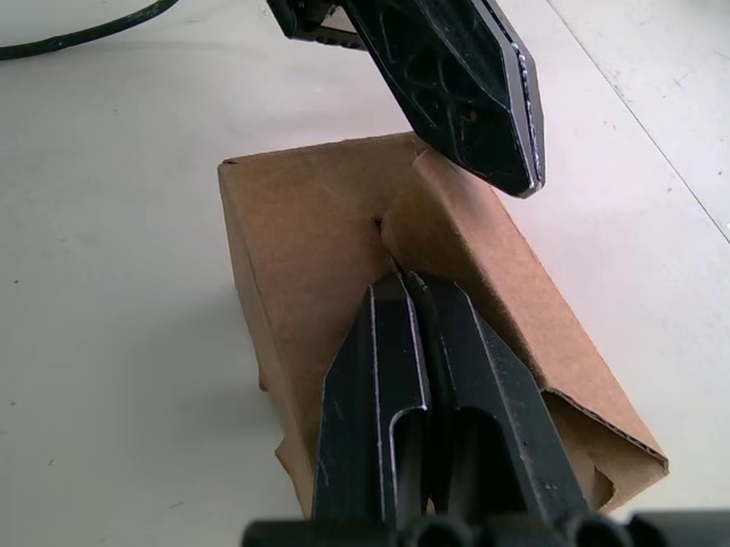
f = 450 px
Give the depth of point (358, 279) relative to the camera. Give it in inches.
4.1 in or so.
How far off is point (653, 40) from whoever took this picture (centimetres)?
About 32.0 cm from the camera.
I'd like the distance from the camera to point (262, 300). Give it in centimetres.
Estimated at 9.6 cm.
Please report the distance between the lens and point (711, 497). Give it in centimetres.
The depth is 15.4 cm.
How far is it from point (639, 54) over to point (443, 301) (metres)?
Roughly 0.322 m.
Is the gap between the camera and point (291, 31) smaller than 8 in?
yes
